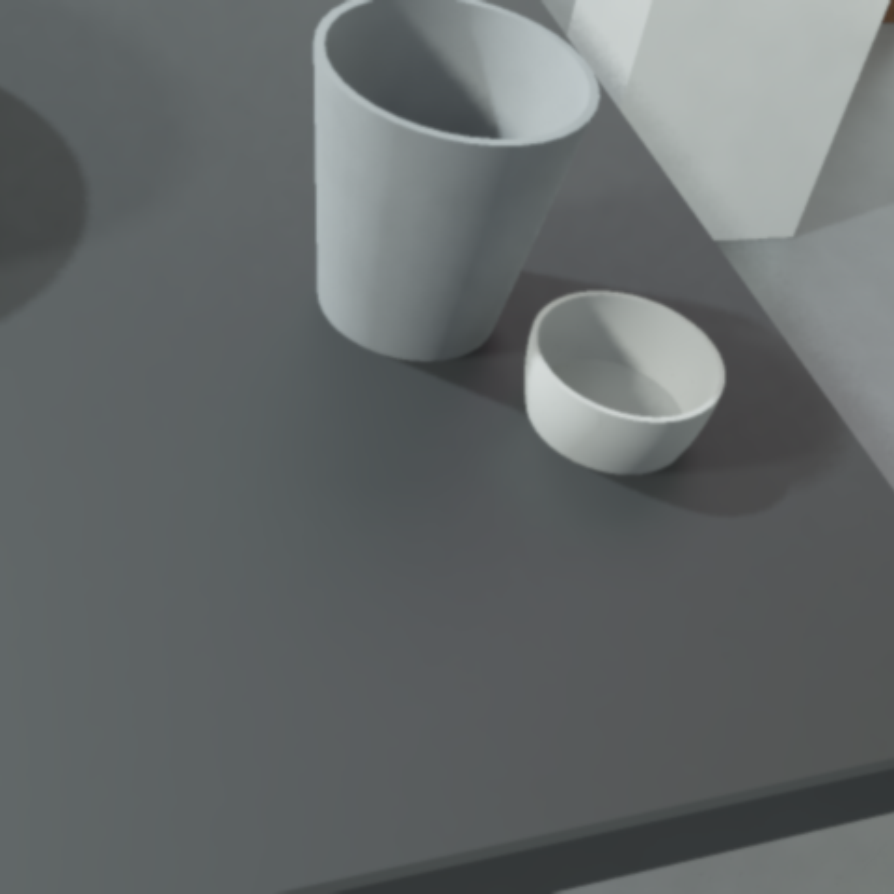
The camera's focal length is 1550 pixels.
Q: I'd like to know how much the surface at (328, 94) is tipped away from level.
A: Roughly 82 degrees
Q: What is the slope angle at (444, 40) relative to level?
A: Roughly 82 degrees
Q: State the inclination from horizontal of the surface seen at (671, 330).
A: Roughly 86 degrees
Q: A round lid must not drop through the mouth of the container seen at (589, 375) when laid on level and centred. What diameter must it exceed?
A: Roughly 0.060m
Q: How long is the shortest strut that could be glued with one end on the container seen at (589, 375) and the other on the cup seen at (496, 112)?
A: Roughly 0.014m
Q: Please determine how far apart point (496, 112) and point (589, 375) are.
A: Roughly 0.093m
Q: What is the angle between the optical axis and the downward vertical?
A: Roughly 48 degrees
